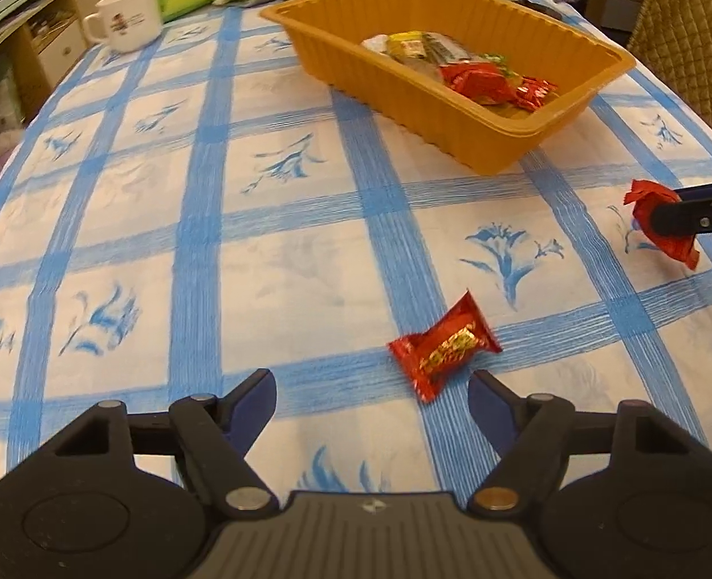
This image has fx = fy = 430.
Is the surface at x=199, y=318 nearer than 10 centimetres to the camera or not? -> No
How far is the small red-and-gold candy at x=444, y=349 from the blue-checked tablecloth at x=202, y=232 (centimetres)? Say it as you would aloud. -> Sixteen centimetres
Between the small red-and-gold candy at x=444, y=349 and the surface at x=144, y=259, what's closest to the camera? -> The small red-and-gold candy at x=444, y=349
How far is the blue-checked tablecloth at x=202, y=232 from me, looking through this camera (centimetres)? Say it as you would aloud. -> Twenty-five centimetres
How far is the surface at x=677, y=420 from where the picture was taken (centimetres)? Say it as you would aloud. -> Seventeen centimetres
How far back from the lens is the surface at x=703, y=397 (centimetres)? Say it as you would aloud. -> Seventeen centimetres
